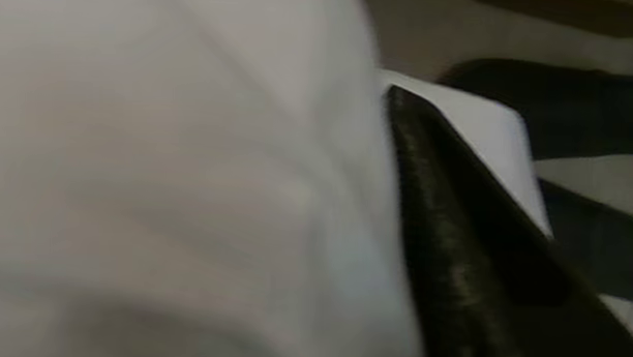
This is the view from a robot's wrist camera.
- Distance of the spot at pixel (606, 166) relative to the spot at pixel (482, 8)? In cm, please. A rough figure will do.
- roughly 22 cm
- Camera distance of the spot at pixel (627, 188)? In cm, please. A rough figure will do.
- 79 cm from the camera.
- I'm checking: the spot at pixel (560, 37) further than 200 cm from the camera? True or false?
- False.
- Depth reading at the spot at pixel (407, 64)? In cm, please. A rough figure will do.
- Close to 81 cm.
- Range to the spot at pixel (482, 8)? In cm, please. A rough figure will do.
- About 82 cm.
